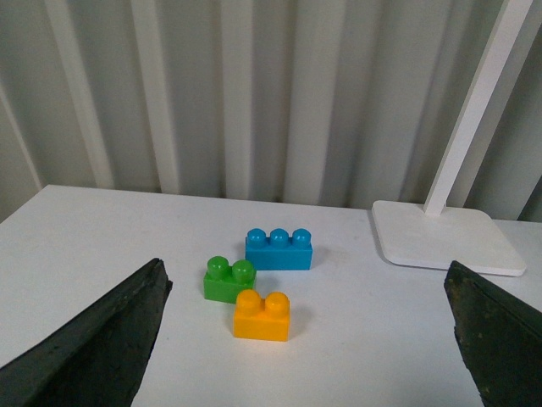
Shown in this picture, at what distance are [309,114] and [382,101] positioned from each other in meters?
0.130

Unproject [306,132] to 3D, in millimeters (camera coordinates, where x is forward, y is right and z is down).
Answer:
(618, 65, -138)

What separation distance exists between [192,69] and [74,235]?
0.347 meters

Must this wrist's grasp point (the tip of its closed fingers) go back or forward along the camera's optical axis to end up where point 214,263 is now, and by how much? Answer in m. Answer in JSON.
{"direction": "forward", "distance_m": 0.321}

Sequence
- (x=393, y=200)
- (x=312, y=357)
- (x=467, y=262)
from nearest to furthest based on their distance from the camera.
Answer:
(x=312, y=357) < (x=467, y=262) < (x=393, y=200)

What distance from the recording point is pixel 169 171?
677 mm

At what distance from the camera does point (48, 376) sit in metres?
0.058

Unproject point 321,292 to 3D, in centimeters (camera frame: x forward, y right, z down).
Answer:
(47.2, 7.1, 11.8)

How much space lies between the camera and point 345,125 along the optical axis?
2.087ft

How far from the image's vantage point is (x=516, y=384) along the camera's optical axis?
7.4 centimetres

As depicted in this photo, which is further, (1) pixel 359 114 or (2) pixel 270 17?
(1) pixel 359 114

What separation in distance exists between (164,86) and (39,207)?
0.323m

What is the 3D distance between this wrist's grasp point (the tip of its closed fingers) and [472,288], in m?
0.044

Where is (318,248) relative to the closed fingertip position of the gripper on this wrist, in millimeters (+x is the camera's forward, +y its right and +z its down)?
(459, 70, 47)

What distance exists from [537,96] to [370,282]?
439mm

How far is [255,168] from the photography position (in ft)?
2.225

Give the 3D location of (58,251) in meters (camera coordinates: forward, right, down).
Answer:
(0.520, -0.328, 0.067)

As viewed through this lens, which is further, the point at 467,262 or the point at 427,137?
the point at 427,137

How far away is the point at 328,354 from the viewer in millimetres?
393

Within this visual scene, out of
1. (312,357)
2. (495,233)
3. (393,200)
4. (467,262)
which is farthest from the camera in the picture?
(393,200)

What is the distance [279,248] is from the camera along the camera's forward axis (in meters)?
0.483

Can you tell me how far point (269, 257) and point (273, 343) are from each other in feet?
0.410

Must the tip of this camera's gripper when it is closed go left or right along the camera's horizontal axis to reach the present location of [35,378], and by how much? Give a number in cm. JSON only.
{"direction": "left", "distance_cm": 5.1}

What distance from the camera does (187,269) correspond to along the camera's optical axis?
499mm

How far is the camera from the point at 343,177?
700 mm

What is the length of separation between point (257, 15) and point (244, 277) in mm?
407

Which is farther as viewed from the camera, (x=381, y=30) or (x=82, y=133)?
(x=82, y=133)
